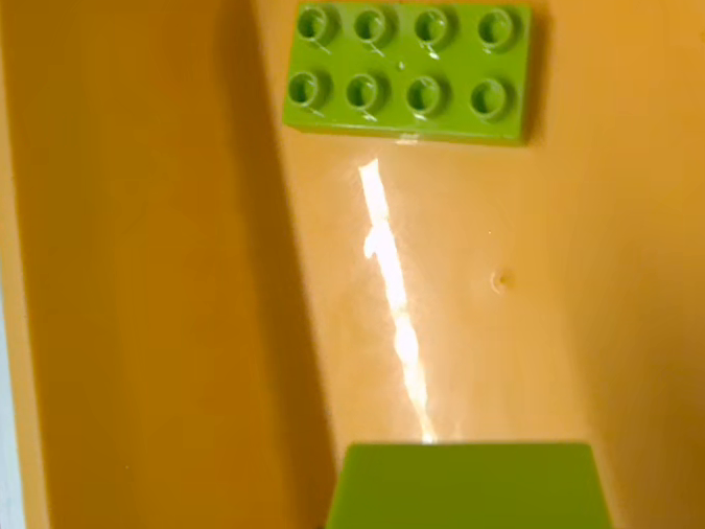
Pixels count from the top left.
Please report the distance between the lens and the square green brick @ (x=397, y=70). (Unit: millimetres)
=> 177 mm
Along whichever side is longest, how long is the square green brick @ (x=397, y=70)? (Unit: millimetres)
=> 63 mm
